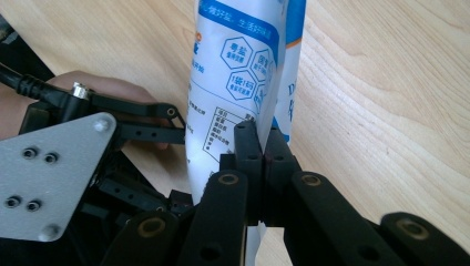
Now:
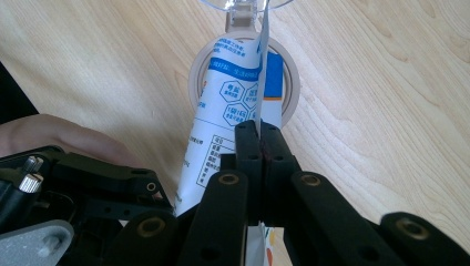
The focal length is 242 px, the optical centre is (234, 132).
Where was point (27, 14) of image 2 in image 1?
out of view
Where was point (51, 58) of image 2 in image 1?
[68, 31]
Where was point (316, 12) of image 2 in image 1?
out of view
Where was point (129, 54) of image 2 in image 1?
[138, 18]
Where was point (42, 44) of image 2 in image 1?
[59, 19]
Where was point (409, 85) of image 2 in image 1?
[426, 11]
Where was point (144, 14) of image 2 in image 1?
out of view
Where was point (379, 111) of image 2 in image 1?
[395, 42]
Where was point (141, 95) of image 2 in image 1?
[154, 55]
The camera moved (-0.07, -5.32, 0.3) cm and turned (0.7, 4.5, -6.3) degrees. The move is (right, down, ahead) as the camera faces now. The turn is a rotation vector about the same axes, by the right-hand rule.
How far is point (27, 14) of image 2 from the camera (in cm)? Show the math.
Same point in image 1: out of view, so can't triangulate
Estimated depth ≈ 24.8 cm
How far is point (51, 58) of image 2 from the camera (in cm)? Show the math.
Same point in image 1: (68, 31)
Lens distortion: small
Without the rotation = (68, 31) rotated by (-0.7, -4.5, 6.3) degrees = (52, 9)
Shift in y = 9 - 58 = -49 px
Pixels from centre = 9 - 132 = -123 px
Depth = (focal length · move down - pixels from centre · move ahead) / shift = (242 · (-5.32) - (-123) · 0.3) / (-49) = (-1287.44 - (-36.9)) / (-49) = -1250.54 / (-49) = 25.5 cm
